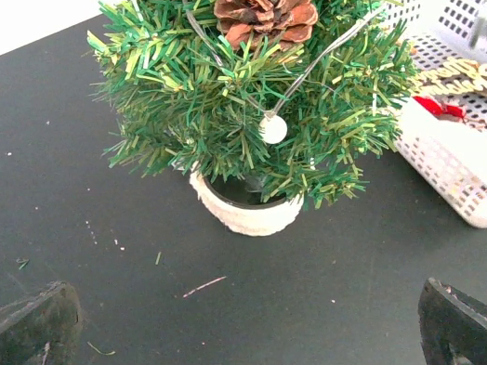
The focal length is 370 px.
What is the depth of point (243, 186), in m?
0.336
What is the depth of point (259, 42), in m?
0.151
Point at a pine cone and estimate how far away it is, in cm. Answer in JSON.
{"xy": [267, 2], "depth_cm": 14.5}
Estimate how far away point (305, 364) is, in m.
0.292
